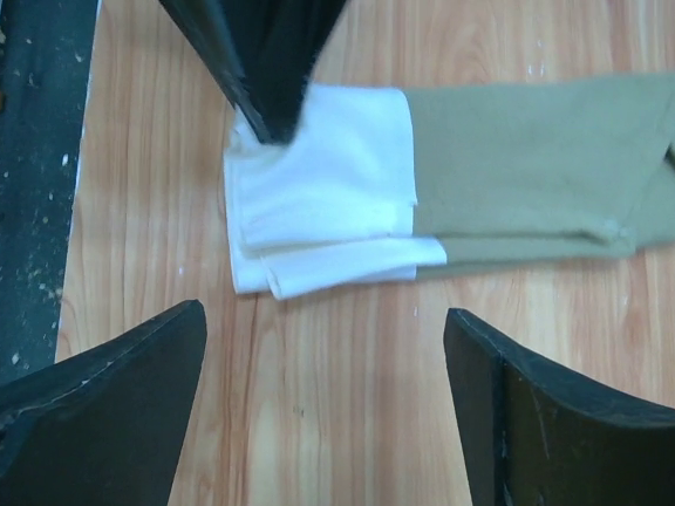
Looking through the camera, point (457,491) is about 21.1 centimeters away.
The estimated depth of point (324,135) from the camera is 20.6 centimeters.
From the look of it, point (563,183) is 25.3 centimeters from the camera.
A string stretched from point (324,135) to point (563,183) would measure 13.0 centimeters.
